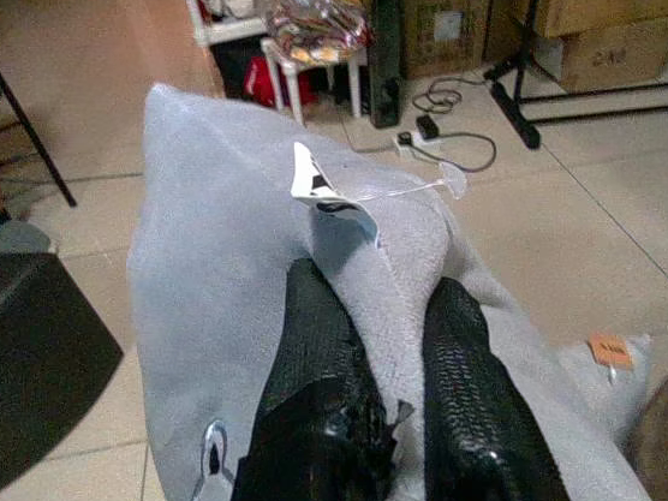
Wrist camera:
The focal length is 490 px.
[request] Find the depth of point (227, 326). No need to be exact. Write numbers in words.
[reply] one hundred twenty-five millimetres
[request] what's the real distance point (290, 258) to point (400, 423)
No need to be exact. Write numbers in words.
[reply] fifty-three millimetres
[request] Find the real distance, not the image one, between point (309, 345) and point (227, 376). No need to be exact. Write numbers in words.
[reply] sixty-six millimetres
[request] Is the camera more than 70 millimetres away from point (227, 376)?
[reply] yes
[request] Say the depth of point (309, 345). No need to be exact. Write numbers in words.
[reply] sixty-five millimetres
[request] What's the distance from my viewpoint to point (290, 258)? No need to be exact. Write numbers in words.
[reply] one hundred seven millimetres
